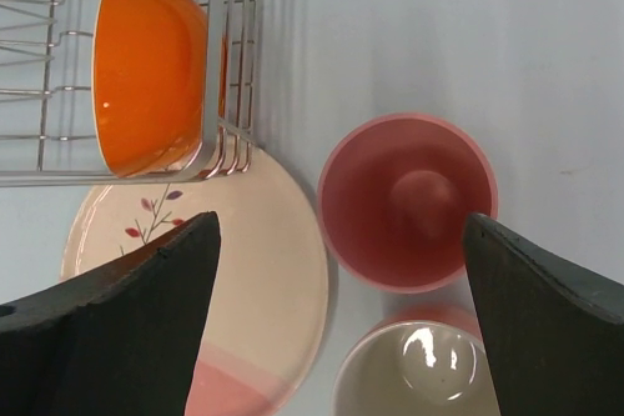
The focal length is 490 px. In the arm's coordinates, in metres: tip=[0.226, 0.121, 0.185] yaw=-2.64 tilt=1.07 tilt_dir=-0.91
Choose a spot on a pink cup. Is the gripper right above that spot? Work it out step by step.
Pink cup: pixel (403, 180)
Going straight down, the gripper lands at: (418, 237)
Offset right in the picture ≈ -0.008 m
Offset up in the picture ≈ 0.036 m
Picture right, in the arm's axes = (cos(yaw), sin(yaw)) = (cos(-2.64), sin(-2.64)) = (-0.877, -0.481)
Picture up, in the arm's axes = (-sin(yaw), cos(yaw)) = (0.481, -0.877)
Move = offset right × picture right + offset up × picture up = -0.008 × (-0.877, -0.481) + 0.036 × (0.481, -0.877) = (0.024, -0.028) m
Target = tip + move = (0.226, 0.121) + (0.024, -0.028) = (0.250, 0.093) m
Distance to move = √(0.024² + (-0.028)²) = 0.037 m
Lined up (within 0.02 m)? 0.037 ≥ 0.02, so no
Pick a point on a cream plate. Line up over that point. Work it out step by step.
Cream plate: pixel (267, 316)
Going straight down, the gripper lands at: (418, 237)
Offset right in the picture ≈ -0.102 m
Offset up in the picture ≈ -0.051 m
Picture right, in the arm's axes = (cos(yaw), sin(yaw)) = (cos(-2.64), sin(-2.64)) = (-0.877, -0.481)
Picture up, in the arm's axes = (-sin(yaw), cos(yaw)) = (0.481, -0.877)
Move = offset right × picture right + offset up × picture up = -0.102 × (-0.877, -0.481) + (-0.051) × (0.481, -0.877) = (0.065, 0.094) m
Target = tip + move = (0.226, 0.121) + (0.065, 0.094) = (0.291, 0.215) m
Distance to move = √(0.065² + 0.094²) = 0.114 m
Already lined up (within 0.02 m)? 0.114 ≥ 0.02, so no
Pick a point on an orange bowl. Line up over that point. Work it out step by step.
Orange bowl: pixel (151, 35)
Going straight down, the gripper lands at: (418, 237)
Offset right in the picture ≈ -0.108 m
Offset up in the picture ≈ 0.096 m
Picture right, in the arm's axes = (cos(yaw), sin(yaw)) = (cos(-2.64), sin(-2.64)) = (-0.877, -0.481)
Picture up, in the arm's axes = (-sin(yaw), cos(yaw)) = (0.481, -0.877)
Move = offset right × picture right + offset up × picture up = -0.108 × (-0.877, -0.481) + 0.096 × (0.481, -0.877) = (0.141, -0.032) m
Target = tip + move = (0.226, 0.121) + (0.141, -0.032) = (0.367, 0.089) m
Distance to move = √(0.141² + (-0.032)²) = 0.145 m
Already lined up (within 0.02 m)? 0.145 ≥ 0.02, so no
